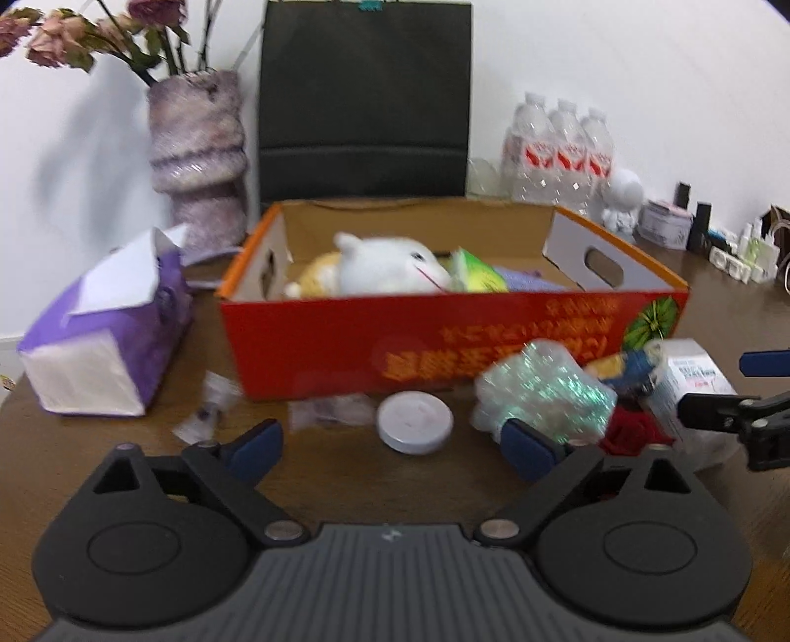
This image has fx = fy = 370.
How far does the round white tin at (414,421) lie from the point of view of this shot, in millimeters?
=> About 192 millimeters
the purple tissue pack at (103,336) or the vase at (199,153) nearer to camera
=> The purple tissue pack
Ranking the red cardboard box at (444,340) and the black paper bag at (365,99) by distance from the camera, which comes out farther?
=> The black paper bag
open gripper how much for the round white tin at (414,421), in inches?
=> About 1.6 inches
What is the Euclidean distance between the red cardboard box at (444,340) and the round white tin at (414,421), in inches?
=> About 1.8 inches
